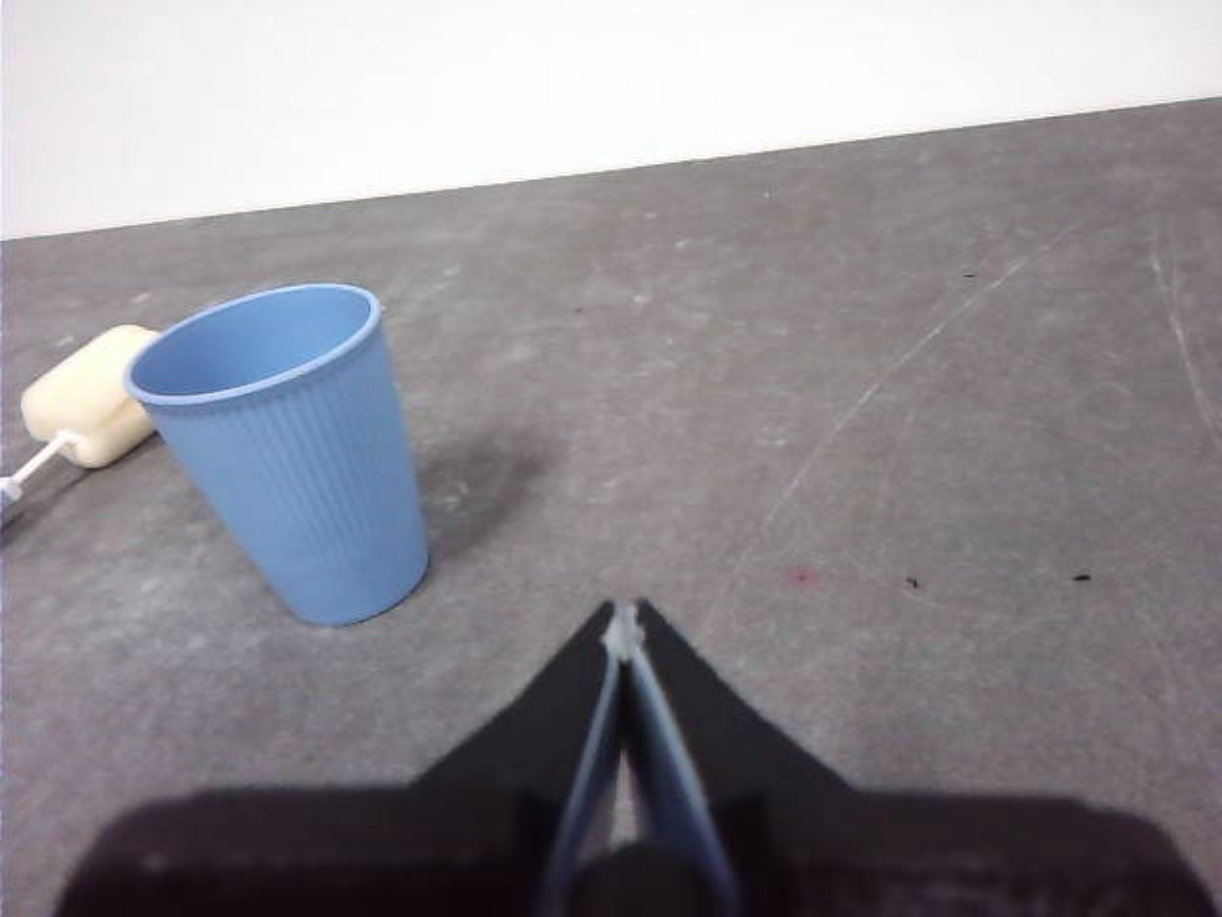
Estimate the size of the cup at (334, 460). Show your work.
True size ~ 12.1 cm
Opposite edges: (224, 304), (419, 580)
Apparent size = sqrt((419 - 224)**2 + (580 - 304)**2) = 338 px
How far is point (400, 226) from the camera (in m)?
0.706
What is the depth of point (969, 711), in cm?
24.4
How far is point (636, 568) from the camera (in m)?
0.318
